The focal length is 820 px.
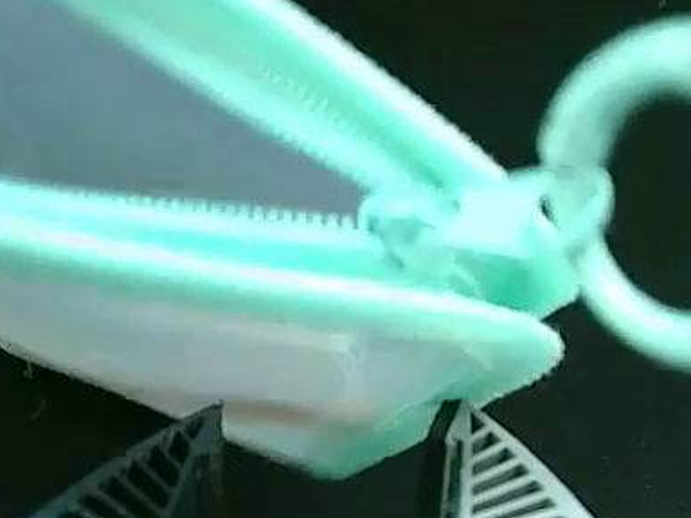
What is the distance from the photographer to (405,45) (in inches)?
13.09

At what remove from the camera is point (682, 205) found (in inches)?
14.36

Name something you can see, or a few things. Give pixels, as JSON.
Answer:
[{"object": "pouch", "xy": [85, 171]}, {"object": "slider", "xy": [461, 229]}]

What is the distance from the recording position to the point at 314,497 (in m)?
0.291

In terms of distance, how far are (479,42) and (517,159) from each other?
1.97 inches

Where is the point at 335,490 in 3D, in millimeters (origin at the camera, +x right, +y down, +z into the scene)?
(-3, 84, 294)

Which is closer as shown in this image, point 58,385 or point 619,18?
point 58,385

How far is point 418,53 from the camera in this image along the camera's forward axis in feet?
1.095

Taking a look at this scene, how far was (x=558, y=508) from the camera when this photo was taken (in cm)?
10.3

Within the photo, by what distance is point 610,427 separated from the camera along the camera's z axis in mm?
332

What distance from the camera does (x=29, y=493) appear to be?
0.833 feet

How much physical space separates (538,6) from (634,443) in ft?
0.602

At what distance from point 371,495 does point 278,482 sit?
0.036 meters

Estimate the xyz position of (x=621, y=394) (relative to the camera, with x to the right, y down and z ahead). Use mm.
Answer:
(110, 55, 336)

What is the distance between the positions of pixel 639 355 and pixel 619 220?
0.185ft

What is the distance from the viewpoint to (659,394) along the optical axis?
1.121 ft
